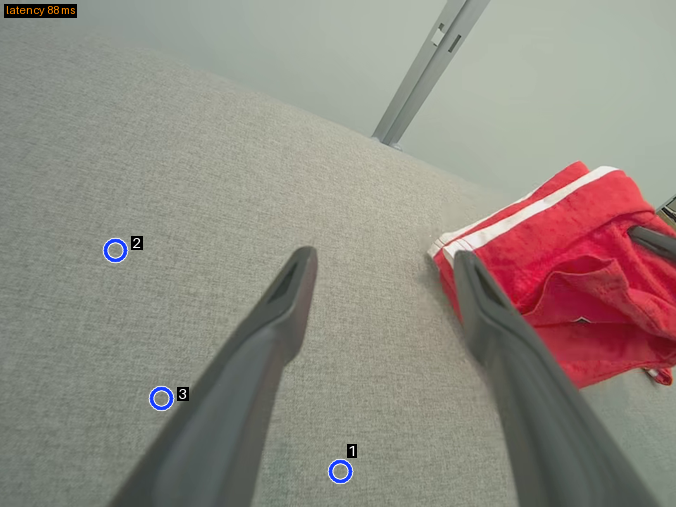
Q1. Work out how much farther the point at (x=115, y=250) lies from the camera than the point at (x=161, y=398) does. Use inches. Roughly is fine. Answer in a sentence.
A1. I'd say 1 in.

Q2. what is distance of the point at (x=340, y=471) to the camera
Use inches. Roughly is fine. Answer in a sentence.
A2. Its depth is about 7 in.

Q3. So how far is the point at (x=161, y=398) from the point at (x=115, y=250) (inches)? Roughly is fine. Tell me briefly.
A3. ~3 in

